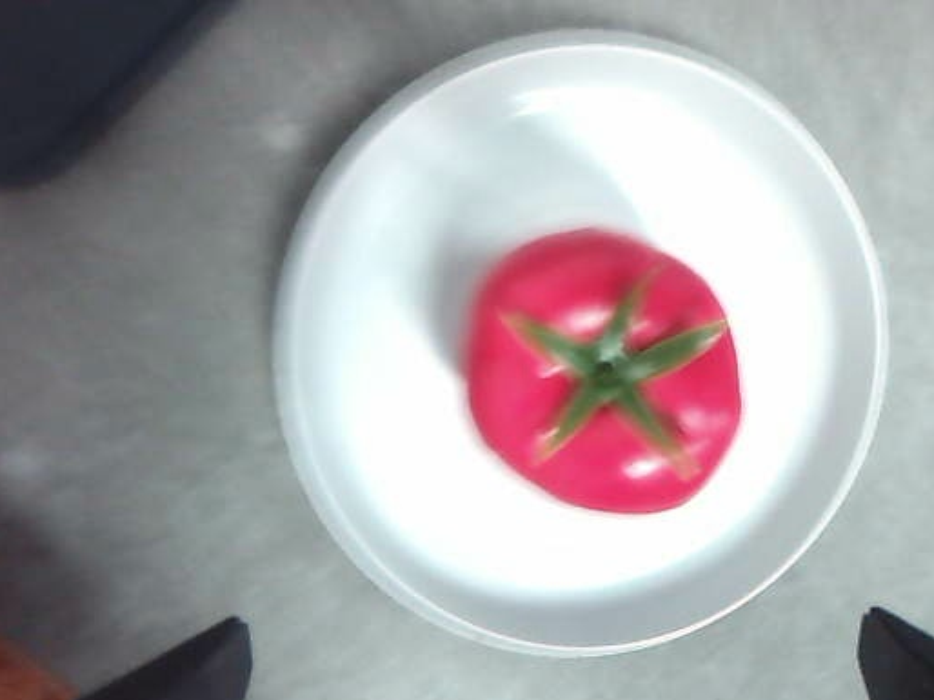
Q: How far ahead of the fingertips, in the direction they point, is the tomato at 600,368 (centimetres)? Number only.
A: 9.0
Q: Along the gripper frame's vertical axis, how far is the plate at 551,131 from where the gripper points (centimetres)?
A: 7.0 up
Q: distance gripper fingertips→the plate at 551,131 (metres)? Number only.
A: 0.172
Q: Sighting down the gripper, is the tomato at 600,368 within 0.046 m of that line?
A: Yes
